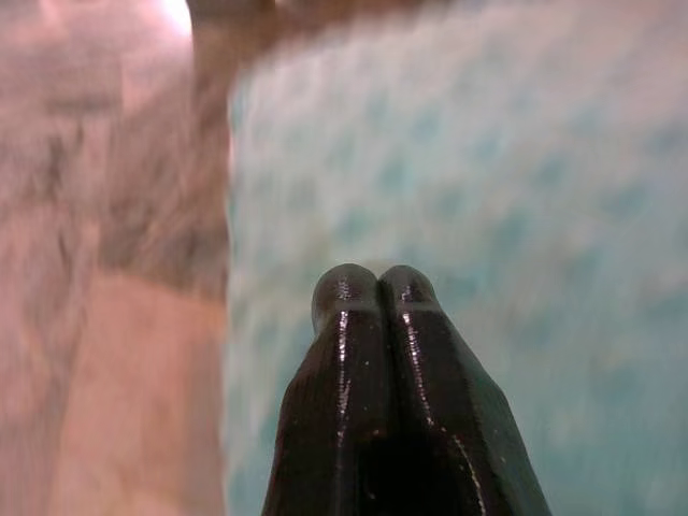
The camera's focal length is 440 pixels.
Between the surface at (530,278) and the surface at (134,411), what's closest to the camera? Answer: The surface at (530,278).
Could you estimate how far the surface at (354,278) is from the camera? No need to be exact. Answer: Around 3 in.
Please tell me the depth of the surface at (498,414) as seen from the camera. No need to be exact. Answer: Around 2 in.
Which is farther from the spot the photo was taken from, the surface at (9,220) or the surface at (492,239)? Answer: The surface at (9,220).
How far does the camera sit from the surface at (82,246)? No need to be exact. Answer: Around 27 in.
What's the spatial distance between the surface at (498,414) and the surface at (82,246)? No need to be exact. Answer: Around 30 in.
